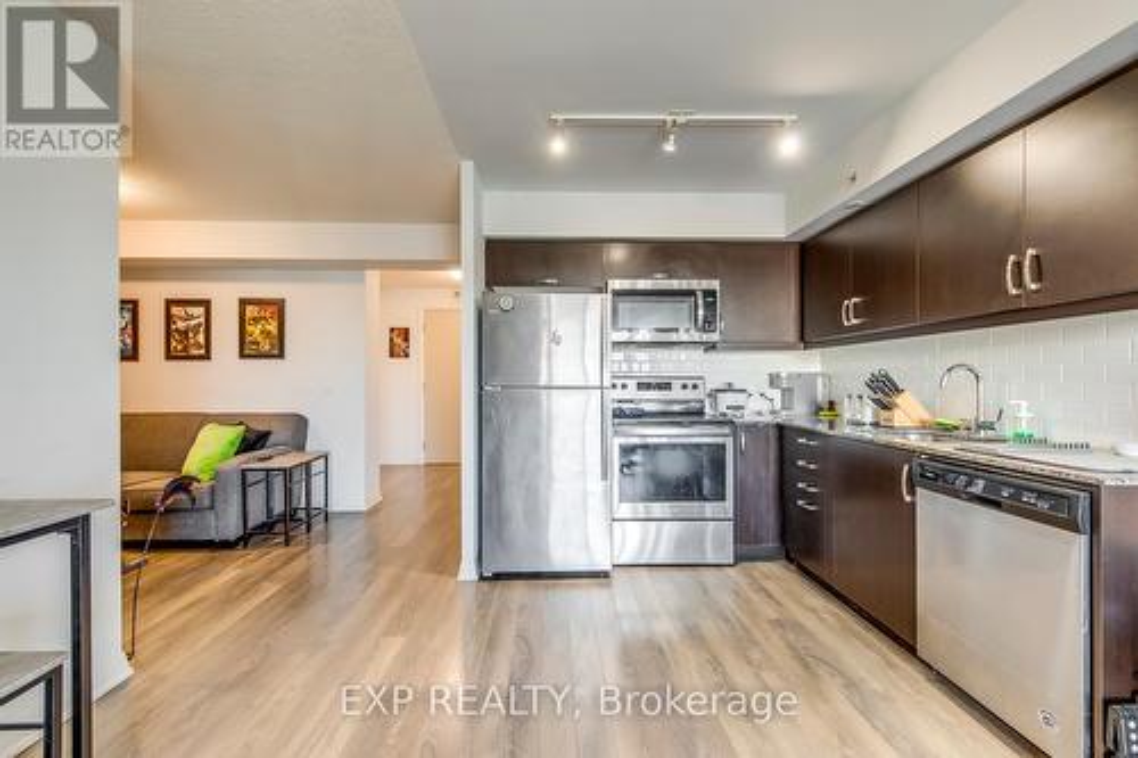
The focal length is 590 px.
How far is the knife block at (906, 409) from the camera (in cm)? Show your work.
Edge pixels: (886, 416), (932, 416)
Real span ~ 24.8 cm
Span in the image = 932 - 886 = 46 px
Distance = focal length * real span / span in the image = 590 * 24.8 / 46 = 318.1 cm
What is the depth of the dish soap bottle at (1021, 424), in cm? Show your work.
Edge pixels: (1019, 399), (1022, 443)
Real span ~ 19.0 cm
Span in the image = sqrt((1022 - 1019)**2 + (443 - 399)**2) = 44 px
Distance = focal length * real span / span in the image = 590 * 19.0 / 44 = 254.8 cm
